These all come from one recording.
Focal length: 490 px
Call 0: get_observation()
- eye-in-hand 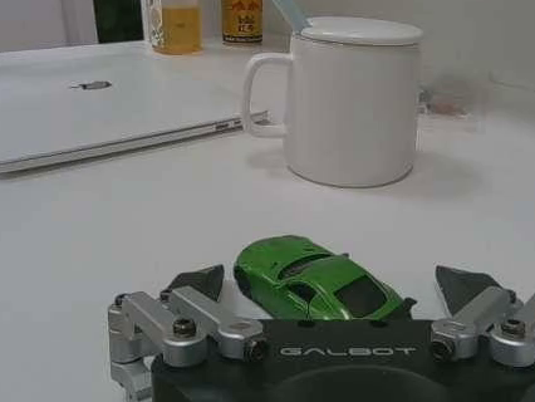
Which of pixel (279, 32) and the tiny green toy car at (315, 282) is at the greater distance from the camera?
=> pixel (279, 32)
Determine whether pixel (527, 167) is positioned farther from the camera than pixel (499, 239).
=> yes
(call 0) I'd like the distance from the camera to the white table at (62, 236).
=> 0.262 m
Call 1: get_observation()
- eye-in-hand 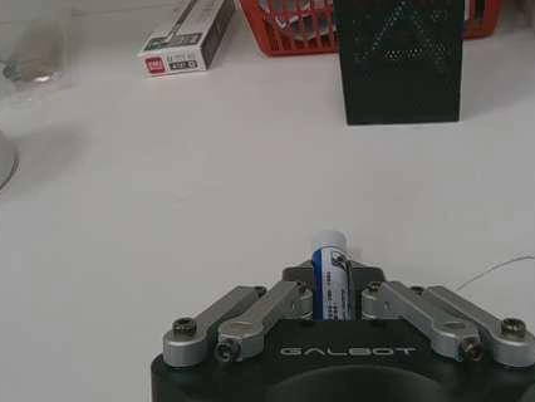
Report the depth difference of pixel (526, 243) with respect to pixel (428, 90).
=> -0.066 m
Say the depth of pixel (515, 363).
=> 0.117 m
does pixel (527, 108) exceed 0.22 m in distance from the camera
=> yes
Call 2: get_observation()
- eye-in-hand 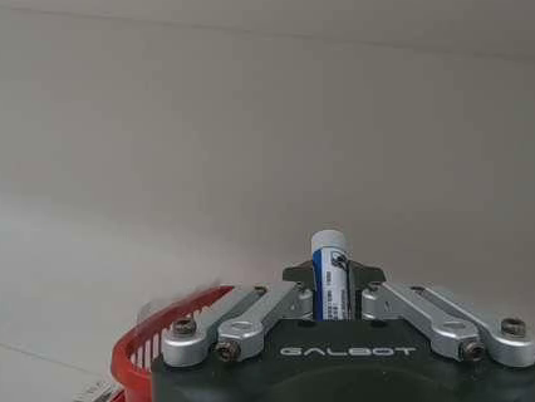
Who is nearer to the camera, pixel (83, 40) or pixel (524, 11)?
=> pixel (524, 11)
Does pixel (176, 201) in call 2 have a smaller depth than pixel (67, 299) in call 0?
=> no
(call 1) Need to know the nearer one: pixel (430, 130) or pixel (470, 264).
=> pixel (470, 264)
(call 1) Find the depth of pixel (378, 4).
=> 0.260 m
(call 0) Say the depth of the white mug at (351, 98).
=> 0.287 m
